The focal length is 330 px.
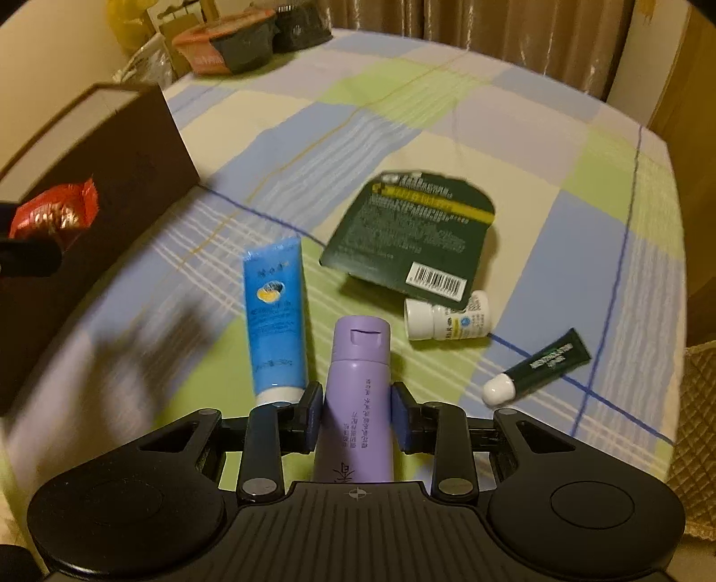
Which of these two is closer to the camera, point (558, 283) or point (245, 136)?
point (558, 283)

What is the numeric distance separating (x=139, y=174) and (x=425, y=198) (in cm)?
24.2

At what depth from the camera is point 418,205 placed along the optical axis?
0.700 ft

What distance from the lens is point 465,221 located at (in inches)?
8.04

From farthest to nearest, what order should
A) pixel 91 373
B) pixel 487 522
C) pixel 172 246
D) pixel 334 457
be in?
pixel 172 246, pixel 91 373, pixel 334 457, pixel 487 522

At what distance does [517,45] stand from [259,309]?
1.417 meters

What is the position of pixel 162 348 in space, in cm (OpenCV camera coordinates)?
(-13.8, 2.7, 21.3)

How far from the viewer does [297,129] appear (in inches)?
12.40

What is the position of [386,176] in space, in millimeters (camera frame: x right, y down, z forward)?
(24, -98, 230)

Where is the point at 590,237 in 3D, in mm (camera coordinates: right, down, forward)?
(197, -62, 225)

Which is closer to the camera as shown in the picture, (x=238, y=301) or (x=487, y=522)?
(x=487, y=522)

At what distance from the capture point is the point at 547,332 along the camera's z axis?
0.195m

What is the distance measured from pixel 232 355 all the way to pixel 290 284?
6.0 cm

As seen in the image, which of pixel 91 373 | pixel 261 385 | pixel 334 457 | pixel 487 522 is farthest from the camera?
pixel 91 373

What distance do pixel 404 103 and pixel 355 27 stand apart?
4.568 feet

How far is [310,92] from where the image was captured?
354mm

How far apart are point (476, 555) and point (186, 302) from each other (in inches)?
9.54

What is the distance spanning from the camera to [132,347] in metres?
0.216

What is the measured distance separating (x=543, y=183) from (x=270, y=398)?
283 mm

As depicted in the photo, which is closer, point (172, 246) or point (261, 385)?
point (261, 385)

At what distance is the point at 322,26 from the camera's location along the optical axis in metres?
0.436

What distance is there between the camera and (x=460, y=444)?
7.4 cm

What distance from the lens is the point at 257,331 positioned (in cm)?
19.0
